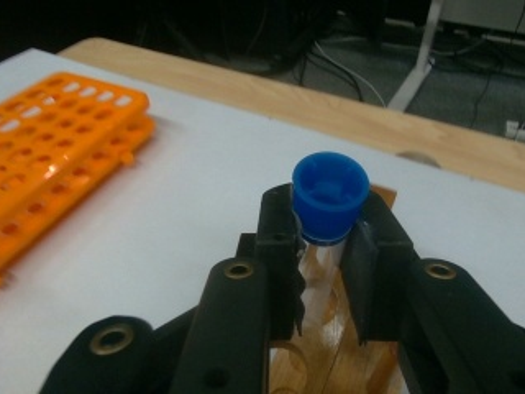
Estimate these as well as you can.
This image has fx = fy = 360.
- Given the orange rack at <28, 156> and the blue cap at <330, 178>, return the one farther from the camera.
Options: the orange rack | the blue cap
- the orange rack
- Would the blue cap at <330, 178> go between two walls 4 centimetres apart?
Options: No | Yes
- Yes
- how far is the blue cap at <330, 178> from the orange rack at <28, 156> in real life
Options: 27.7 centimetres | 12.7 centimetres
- 27.7 centimetres
